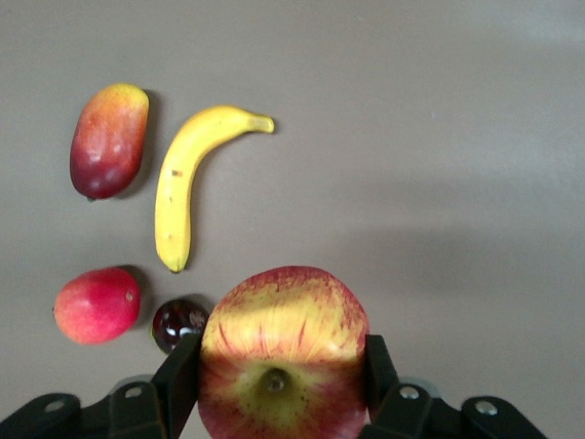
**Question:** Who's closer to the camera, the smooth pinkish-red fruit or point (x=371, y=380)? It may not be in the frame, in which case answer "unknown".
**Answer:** Point (x=371, y=380) is the nearer one.

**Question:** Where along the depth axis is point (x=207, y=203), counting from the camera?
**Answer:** It's 44.0 cm away.

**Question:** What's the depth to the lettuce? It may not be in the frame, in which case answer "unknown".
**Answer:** unknown

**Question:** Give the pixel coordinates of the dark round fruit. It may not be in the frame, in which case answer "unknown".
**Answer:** (x=178, y=323)

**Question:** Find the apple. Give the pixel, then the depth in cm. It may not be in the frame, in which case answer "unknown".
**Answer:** (x=284, y=360), 13.2 cm

